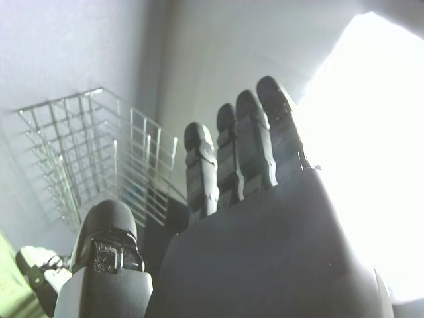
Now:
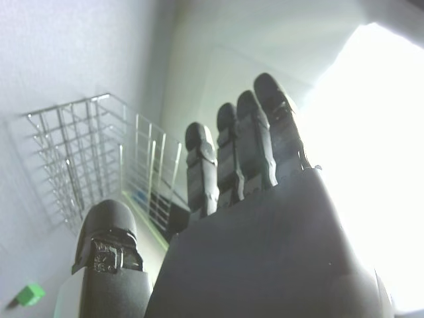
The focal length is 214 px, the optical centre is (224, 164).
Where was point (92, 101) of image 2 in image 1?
[85, 95]
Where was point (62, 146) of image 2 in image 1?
[56, 143]
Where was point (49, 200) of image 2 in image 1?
[45, 197]
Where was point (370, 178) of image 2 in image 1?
[368, 171]
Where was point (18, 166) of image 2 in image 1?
[12, 163]
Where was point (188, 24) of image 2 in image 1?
[182, 16]
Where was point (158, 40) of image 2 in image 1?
[152, 33]
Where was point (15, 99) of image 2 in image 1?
[6, 94]
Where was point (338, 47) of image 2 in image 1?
[335, 38]
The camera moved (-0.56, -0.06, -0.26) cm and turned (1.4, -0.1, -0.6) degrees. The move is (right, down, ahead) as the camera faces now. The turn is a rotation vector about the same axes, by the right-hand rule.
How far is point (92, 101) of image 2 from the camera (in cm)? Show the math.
In image 1: (85, 95)
Lens distortion: small
With the camera's turn undone = (85, 95) rotated by (-1.4, 0.1, 0.6) degrees = (87, 99)
Shift in x = 87 - 92 = -5 px, too small to triangulate
Estimated depth ≈ 31.5 cm
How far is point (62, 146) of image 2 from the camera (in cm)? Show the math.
In image 1: (56, 143)
Lens distortion: small
With the camera's turn undone = (56, 143) rotated by (-1.4, 0.1, 0.6) degrees = (57, 147)
Shift in x = 57 - 62 = -5 px, too small to triangulate
Estimated depth ≈ 30.4 cm
